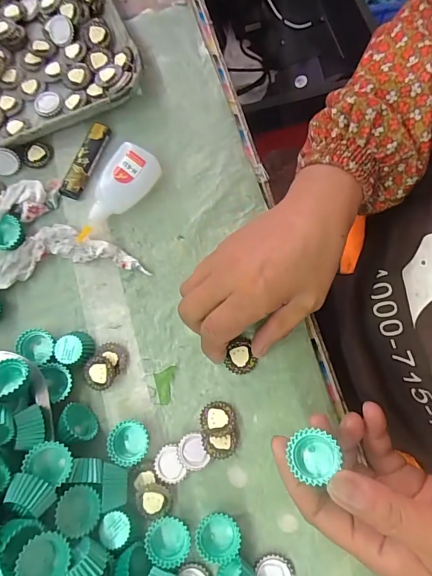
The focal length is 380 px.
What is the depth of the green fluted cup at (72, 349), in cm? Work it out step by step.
Edge pixels: (53, 348), (95, 348)
Physical size ~ 3.5 cm
Apparent size = 95 - 53 = 42 px
Depth = focal length * physical size / apparent size = 380 * 3.5 / 42 = 31.7 cm
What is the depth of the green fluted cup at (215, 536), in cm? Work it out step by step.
Edge pixels: (218, 512), (218, 565)
Physical size ~ 3.9 cm
Apparent size = 565 - 512 = 53 px
Depth = focal length * physical size / apparent size = 380 * 3.9 / 53 = 28.0 cm
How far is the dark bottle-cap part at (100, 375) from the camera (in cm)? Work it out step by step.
Edge pixels: (101, 354), (101, 390)
Physical size ~ 3.0 cm
Apparent size = 390 - 354 = 36 px
Depth = focal length * physical size / apparent size = 380 * 3.0 / 36 = 31.7 cm
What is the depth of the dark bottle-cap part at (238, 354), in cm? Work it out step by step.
Edge pixels: (240, 335), (240, 374)
Physical size ~ 3.3 cm
Apparent size = 374 - 335 = 39 px
Depth = focal length * physical size / apparent size = 380 * 3.3 / 39 = 32.2 cm
